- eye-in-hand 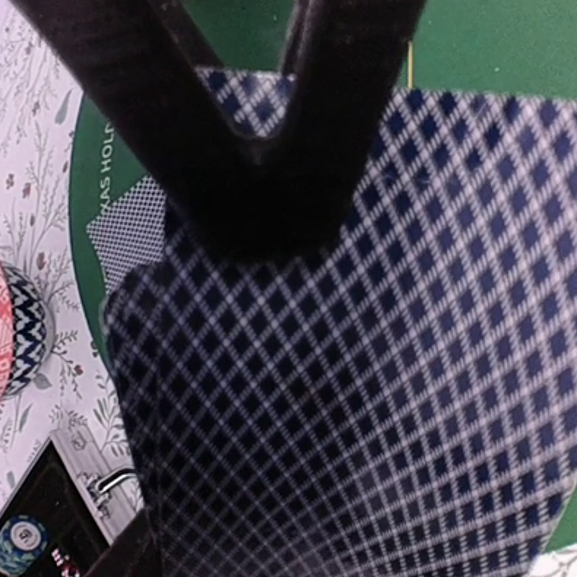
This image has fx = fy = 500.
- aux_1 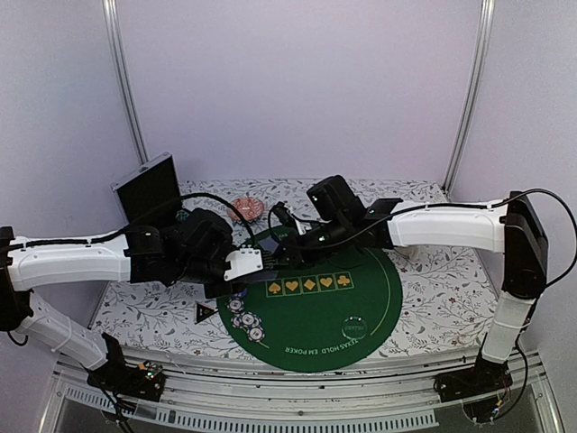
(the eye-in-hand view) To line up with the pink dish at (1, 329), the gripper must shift left.
